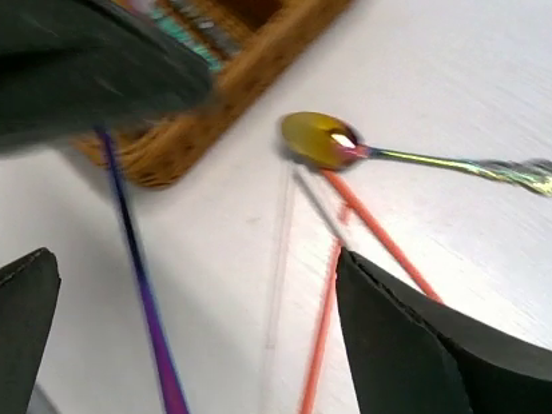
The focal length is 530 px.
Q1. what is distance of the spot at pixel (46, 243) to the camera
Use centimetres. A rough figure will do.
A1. about 42 centimetres

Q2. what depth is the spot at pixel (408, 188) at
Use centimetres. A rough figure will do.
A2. about 40 centimetres

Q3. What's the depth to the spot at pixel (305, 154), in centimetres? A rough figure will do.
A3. about 39 centimetres

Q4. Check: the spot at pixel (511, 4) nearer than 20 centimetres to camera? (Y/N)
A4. N

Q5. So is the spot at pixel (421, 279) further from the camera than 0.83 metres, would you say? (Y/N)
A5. N

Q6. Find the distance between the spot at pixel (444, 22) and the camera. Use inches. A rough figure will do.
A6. about 17 inches

